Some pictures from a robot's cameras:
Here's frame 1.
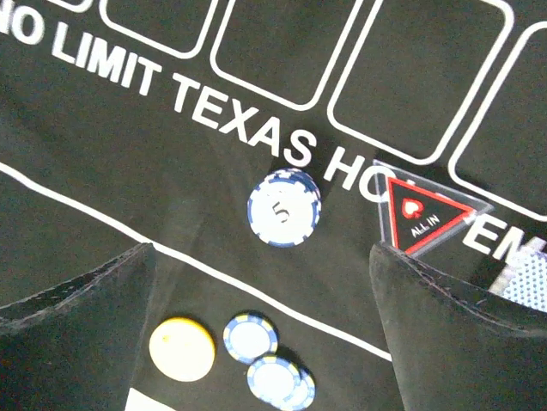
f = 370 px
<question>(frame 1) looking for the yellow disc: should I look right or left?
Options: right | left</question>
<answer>left</answer>
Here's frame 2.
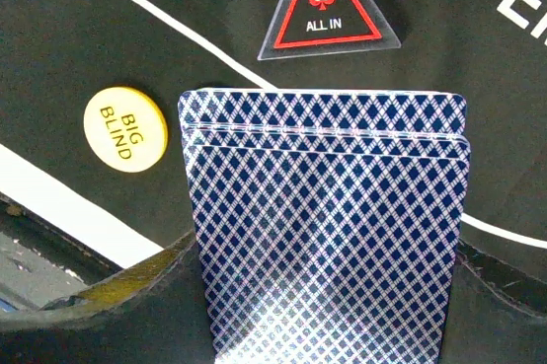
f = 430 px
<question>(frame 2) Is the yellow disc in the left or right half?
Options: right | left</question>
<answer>left</answer>
